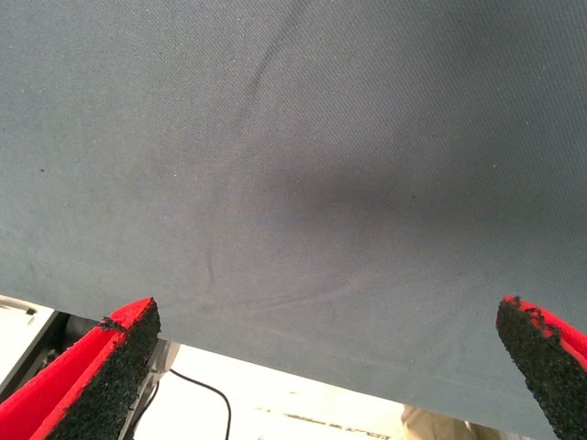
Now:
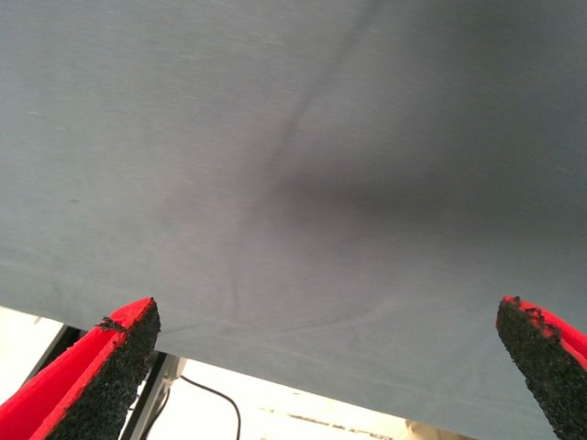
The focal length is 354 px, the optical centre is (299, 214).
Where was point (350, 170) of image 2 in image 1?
[318, 130]
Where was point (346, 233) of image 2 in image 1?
[317, 199]
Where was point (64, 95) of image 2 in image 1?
[24, 54]
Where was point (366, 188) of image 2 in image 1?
[335, 149]
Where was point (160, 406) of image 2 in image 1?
[148, 400]
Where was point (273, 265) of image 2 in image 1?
[247, 235]
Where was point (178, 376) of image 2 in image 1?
[167, 369]
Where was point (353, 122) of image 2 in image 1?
[318, 77]
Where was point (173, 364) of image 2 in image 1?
[162, 356]
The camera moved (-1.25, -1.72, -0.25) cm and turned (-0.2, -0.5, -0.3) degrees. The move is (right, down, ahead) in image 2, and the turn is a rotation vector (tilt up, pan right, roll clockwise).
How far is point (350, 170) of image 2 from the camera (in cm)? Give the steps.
Same point in image 1: (318, 130)
Lens distortion: small
With the camera's turn undone = (318, 130) rotated by (0.2, 0.5, 0.3) degrees = (322, 129)
Shift in y = 129 - 170 = -41 px
Pixels from centre = 129 - 214 = -85 px
Depth = (focal length × move down - pixels from centre × move ahead) / shift = (354 × (-1.72) - (-85) × (-0.25)) / (-41) = (-608.88 - 21.25) / (-41) = -630.13 / (-41) = 15.4 cm
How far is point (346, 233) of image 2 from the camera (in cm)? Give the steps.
Same point in image 1: (317, 199)
Lens distortion: small
With the camera's turn undone = (317, 199) rotated by (0.2, 0.5, 0.3) degrees = (320, 198)
Shift in y = 198 - 233 = -35 px
Pixels from centre = 198 - 214 = -16 px
Depth = (focal length × move down - pixels from centre × move ahead) / shift = (354 × (-1.72) - (-16) × (-0.25)) / (-35) = (-608.88 - 4) / (-35) = -612.88 / (-35) = 17.5 cm
